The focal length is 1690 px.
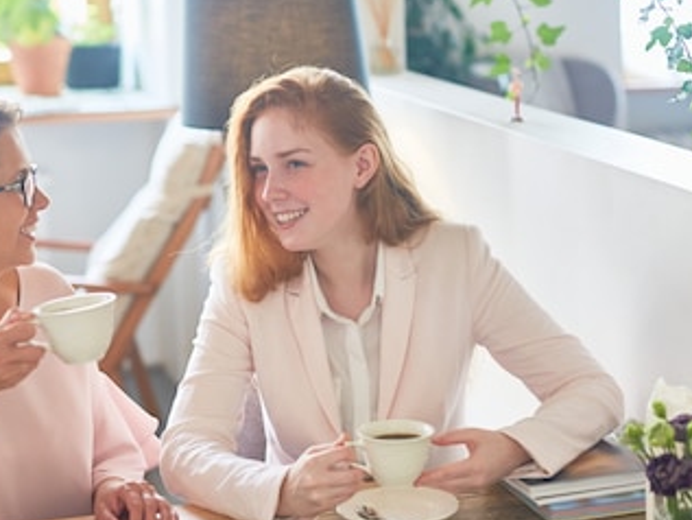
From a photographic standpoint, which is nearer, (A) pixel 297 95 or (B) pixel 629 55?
(A) pixel 297 95

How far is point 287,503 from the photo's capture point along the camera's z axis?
2212 millimetres

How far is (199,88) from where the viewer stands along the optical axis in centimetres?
349

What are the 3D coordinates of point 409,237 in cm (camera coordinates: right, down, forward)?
(10, -3, 256)

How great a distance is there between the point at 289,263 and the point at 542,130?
2.47 ft

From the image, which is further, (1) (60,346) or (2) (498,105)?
(2) (498,105)

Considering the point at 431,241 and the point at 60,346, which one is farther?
the point at 431,241

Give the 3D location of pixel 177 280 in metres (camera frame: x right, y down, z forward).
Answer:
(-0.53, 0.06, 5.36)

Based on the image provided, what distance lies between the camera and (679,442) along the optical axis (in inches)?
77.6

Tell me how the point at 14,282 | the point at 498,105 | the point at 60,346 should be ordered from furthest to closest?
the point at 498,105
the point at 14,282
the point at 60,346

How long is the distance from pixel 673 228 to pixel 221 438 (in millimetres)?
722

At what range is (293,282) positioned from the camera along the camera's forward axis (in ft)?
8.28

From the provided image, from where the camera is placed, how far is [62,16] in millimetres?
5718

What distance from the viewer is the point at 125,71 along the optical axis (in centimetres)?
574

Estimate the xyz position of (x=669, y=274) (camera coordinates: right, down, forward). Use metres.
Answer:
(0.48, 0.02, 2.49)

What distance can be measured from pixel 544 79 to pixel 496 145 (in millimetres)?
1733

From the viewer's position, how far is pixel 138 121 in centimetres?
542

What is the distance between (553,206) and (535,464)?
26.8 inches

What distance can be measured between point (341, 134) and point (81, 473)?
618 millimetres

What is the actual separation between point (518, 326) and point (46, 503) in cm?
74

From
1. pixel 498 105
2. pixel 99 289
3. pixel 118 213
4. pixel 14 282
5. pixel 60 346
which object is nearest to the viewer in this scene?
pixel 60 346

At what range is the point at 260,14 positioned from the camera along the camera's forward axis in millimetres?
3406

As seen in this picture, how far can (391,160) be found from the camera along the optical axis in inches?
101
